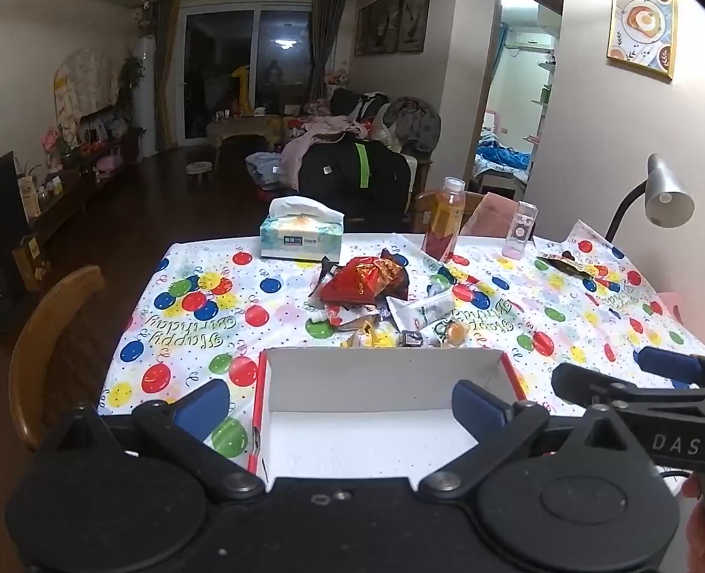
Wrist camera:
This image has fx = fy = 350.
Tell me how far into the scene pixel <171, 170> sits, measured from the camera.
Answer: 3313 millimeters.
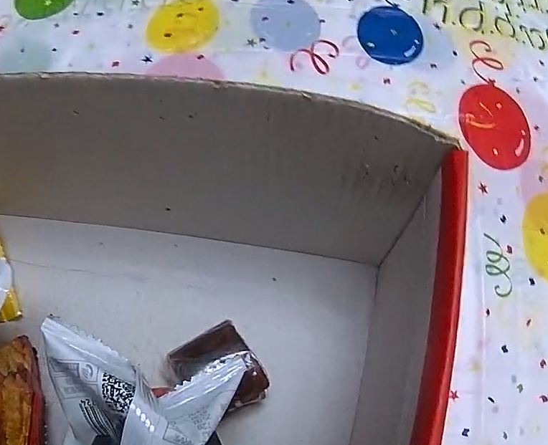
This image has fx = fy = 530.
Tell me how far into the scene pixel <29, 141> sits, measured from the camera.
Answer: 180 millimeters.
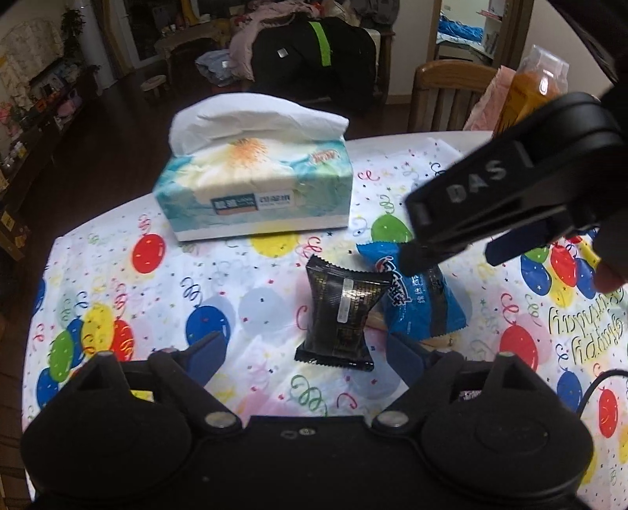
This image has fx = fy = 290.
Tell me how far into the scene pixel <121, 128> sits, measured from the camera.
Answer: 1879 millimeters.
